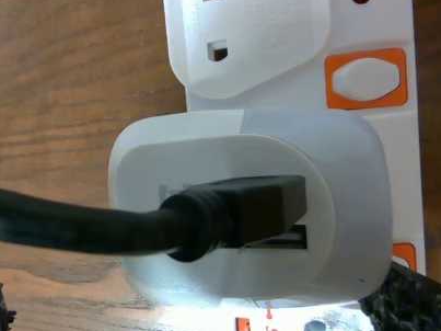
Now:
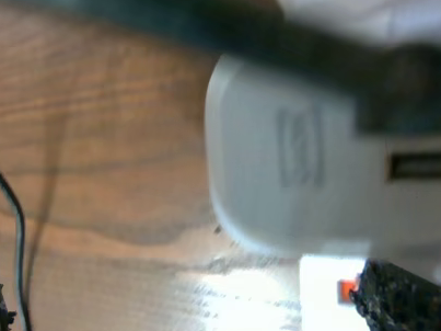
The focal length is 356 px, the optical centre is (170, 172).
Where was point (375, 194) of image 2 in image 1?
[235, 257]
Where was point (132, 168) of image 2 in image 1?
hidden
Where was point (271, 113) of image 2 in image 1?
[156, 186]
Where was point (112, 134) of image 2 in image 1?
[42, 177]
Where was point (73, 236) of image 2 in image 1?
[7, 275]
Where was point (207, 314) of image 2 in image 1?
out of view
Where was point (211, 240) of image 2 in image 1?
hidden
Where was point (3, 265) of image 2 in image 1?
out of view
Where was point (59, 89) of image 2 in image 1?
out of view
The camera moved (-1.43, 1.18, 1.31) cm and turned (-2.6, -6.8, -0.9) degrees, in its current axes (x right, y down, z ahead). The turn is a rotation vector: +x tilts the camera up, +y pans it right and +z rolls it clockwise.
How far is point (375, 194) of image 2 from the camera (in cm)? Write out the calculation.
In image 1: (235, 257)
Lens distortion: small
Without the rotation = (235, 257) rotated by (2.6, 6.8, 0.9) degrees = (278, 244)
Parallax in x = 278 − 375 = -97 px
Pixels from centre = 278 − 170 = 108 px
Depth = (focal length × move right − pixels from centre × move ahead) ÷ parallax = (356 × (-1.43) − 108 × 1.31) ÷ (-97) = (-509.08 − 141.48) ÷ (-97) = -650.56 ÷ (-97) = 6.7 cm
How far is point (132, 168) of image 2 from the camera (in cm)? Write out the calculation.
In image 1: hidden, so can't triangulate
Depth by eye ≈ 16.7 cm
